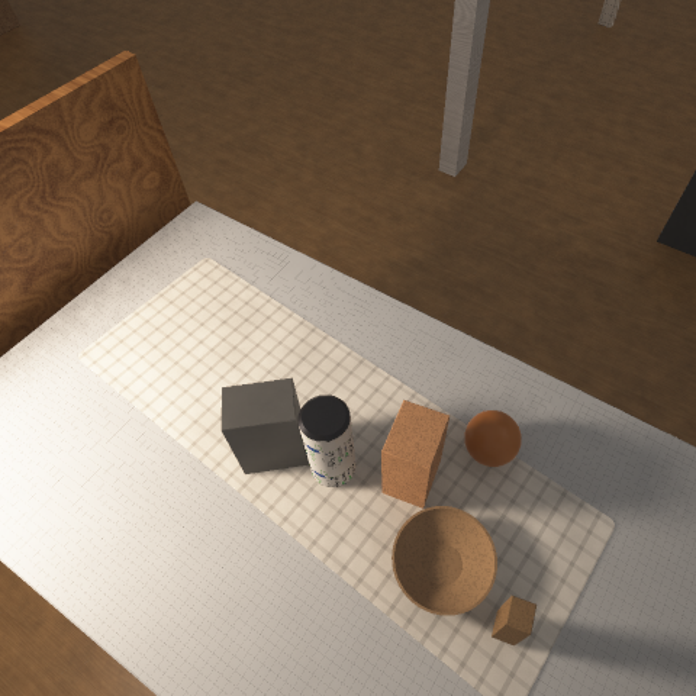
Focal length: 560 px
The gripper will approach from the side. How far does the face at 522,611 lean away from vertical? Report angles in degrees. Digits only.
90
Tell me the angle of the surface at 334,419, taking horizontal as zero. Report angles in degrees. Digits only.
0
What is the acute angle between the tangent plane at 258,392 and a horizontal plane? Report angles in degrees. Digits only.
0
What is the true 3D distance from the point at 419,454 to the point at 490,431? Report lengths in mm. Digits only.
113
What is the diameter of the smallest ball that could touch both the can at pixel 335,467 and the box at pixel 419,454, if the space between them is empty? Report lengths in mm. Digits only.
39
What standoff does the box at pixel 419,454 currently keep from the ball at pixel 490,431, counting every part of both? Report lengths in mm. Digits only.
28
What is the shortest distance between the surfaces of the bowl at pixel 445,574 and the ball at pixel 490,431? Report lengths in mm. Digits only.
61
